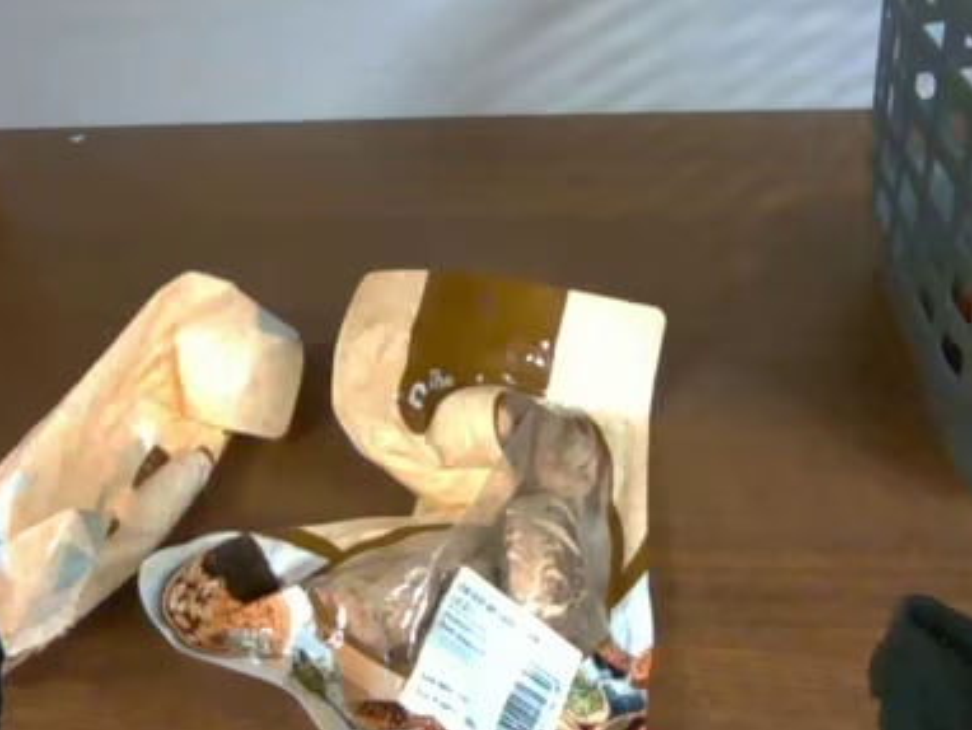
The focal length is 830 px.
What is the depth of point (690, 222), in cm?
46.9
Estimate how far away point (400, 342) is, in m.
0.31
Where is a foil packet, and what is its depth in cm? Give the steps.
Location: (151, 433)
Endpoints: (12, 452), (128, 577)
Size in the image = √((128 − 12)² + (577 − 452)²) = 171 px
Real size ≈ 6.1 cm
Distance = focal length × real size / size in the image = 830 × 6.1 / 171 = 29.6 cm
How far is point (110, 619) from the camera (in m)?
0.29
